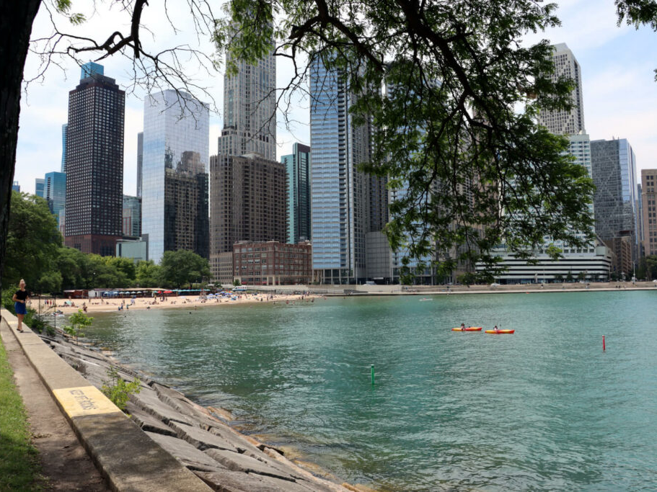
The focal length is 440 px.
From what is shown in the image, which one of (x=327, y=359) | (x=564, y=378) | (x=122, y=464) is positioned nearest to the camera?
(x=122, y=464)

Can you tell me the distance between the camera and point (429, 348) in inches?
1527

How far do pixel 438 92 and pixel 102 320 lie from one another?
74251 mm

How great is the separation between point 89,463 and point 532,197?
8.53m

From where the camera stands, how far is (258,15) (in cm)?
1016

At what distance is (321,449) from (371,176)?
10.2 m

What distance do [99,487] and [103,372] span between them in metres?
14.9

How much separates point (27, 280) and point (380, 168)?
209 feet

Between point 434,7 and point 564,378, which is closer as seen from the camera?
point 434,7

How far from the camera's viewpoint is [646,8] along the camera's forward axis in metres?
8.56

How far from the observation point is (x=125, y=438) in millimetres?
6063

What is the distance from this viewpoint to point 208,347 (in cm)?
4164

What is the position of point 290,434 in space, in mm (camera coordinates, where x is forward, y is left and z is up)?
(16992, 1474, -7287)

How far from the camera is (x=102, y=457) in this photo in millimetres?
5442

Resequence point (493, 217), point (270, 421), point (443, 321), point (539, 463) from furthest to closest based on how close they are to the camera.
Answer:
point (443, 321)
point (270, 421)
point (539, 463)
point (493, 217)

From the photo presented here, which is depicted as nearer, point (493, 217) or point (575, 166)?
point (575, 166)

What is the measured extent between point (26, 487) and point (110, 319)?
253 ft

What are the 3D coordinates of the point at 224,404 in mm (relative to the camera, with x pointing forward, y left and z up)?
(21389, 5060, -7739)

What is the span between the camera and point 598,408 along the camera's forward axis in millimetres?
20135

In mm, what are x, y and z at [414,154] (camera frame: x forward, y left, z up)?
(10053, -1967, 2097)

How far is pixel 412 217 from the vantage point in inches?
366

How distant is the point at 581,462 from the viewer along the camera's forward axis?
14.5 meters

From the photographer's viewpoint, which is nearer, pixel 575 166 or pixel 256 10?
pixel 575 166
